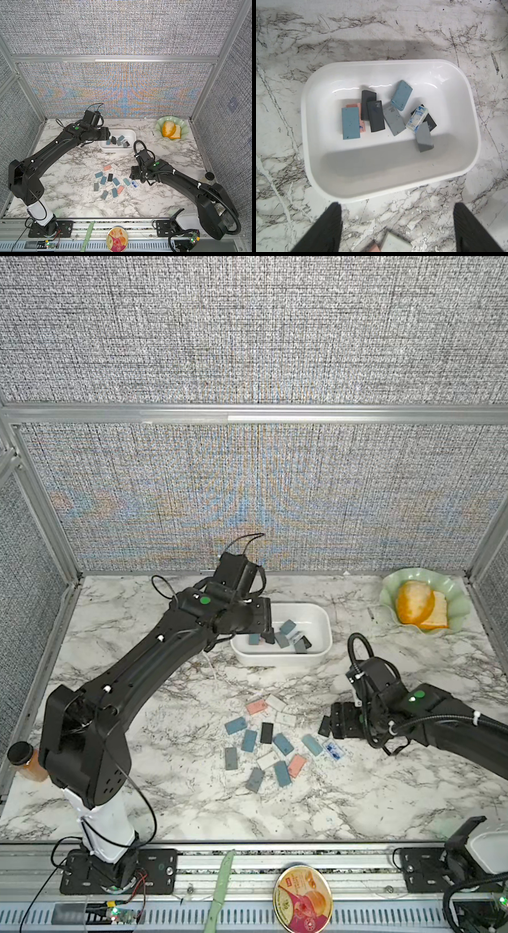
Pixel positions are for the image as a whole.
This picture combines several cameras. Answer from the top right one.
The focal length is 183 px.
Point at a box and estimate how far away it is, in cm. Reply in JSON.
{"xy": [308, 116], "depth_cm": 22.1}
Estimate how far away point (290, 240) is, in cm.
23.8
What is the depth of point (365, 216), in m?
0.268
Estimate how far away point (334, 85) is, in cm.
27.3
